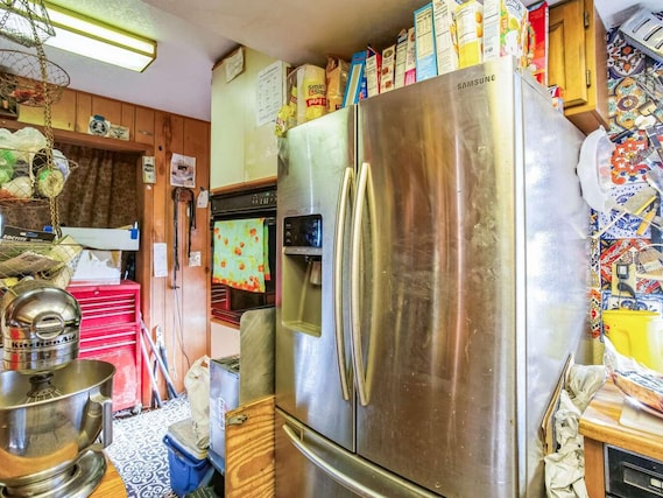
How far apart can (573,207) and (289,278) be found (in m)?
1.05

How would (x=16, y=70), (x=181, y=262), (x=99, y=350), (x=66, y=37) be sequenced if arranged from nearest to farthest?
(x=66, y=37) → (x=16, y=70) → (x=99, y=350) → (x=181, y=262)

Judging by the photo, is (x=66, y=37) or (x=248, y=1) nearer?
(x=248, y=1)

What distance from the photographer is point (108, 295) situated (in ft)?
9.34

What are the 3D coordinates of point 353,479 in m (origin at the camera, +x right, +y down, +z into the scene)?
(0.07, 0.72, 1.10)

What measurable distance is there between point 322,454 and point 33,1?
70.1 inches

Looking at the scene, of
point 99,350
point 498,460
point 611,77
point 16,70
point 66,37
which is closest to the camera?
point 498,460

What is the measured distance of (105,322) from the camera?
2.84 metres

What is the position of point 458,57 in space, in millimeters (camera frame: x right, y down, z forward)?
(367, -554, 1033)

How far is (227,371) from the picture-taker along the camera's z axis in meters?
1.64

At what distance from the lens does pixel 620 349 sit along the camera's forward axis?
1365 mm

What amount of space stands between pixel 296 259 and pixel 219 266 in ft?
2.44

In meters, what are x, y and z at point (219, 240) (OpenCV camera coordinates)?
(-0.64, -0.05, 2.00)

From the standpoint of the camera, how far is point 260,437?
4.68ft

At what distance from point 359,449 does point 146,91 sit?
9.49 feet

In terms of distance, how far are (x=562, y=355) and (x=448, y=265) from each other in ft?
1.76

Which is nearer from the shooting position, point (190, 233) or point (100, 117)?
point (100, 117)

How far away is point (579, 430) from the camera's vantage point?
0.92 metres

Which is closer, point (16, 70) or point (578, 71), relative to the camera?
point (578, 71)

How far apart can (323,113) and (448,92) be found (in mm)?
647

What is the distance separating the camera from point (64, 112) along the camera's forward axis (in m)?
2.67

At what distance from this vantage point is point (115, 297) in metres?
2.90

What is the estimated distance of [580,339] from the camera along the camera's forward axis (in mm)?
1320
